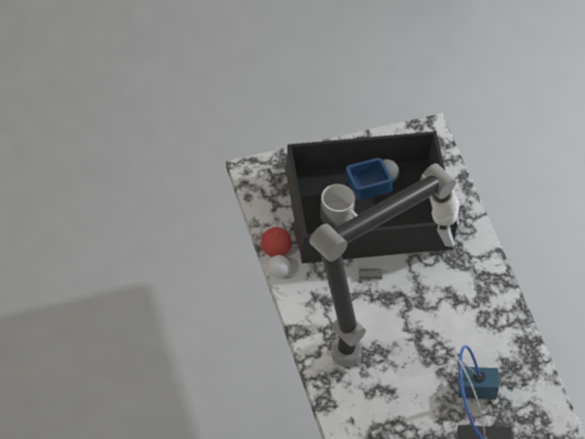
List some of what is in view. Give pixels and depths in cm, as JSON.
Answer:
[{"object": "mug", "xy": [337, 205], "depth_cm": 489.6}, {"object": "ball", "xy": [279, 266], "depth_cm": 472.2}]

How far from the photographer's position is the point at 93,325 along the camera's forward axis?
5.49 metres

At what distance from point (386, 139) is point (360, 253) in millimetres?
324

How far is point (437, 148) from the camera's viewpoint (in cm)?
487.6

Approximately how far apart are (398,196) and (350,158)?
69.8cm

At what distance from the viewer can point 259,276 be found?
5615mm

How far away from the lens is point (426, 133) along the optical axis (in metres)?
4.90

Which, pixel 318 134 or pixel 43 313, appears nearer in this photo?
pixel 43 313

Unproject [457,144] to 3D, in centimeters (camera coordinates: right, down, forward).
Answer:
(53.0, -24.2, 593.7)

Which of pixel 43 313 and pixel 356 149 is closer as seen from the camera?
pixel 356 149

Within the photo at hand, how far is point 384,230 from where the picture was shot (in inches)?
185.79

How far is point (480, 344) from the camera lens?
15.340 feet

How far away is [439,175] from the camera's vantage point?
4.35m

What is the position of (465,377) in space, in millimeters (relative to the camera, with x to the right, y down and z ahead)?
(427, 388, 4551)

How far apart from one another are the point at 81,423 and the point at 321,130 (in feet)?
4.23

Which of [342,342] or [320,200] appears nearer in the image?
[342,342]

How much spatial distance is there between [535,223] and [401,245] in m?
1.09

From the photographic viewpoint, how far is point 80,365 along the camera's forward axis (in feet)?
17.76
